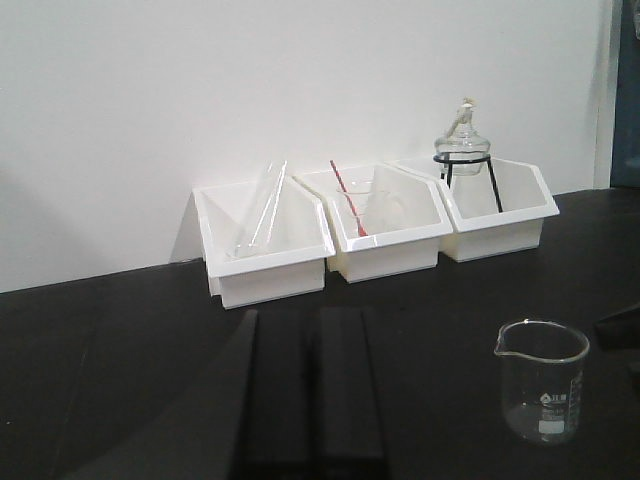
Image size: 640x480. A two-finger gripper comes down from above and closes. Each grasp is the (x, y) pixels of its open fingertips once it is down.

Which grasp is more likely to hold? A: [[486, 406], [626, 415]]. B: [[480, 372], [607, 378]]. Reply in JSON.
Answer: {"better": "B", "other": "misses"}

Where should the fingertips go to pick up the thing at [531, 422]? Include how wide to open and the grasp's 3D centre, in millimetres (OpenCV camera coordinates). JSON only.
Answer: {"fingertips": [[479, 360], [603, 380]], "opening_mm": 82, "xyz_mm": [169, 113, 366]}

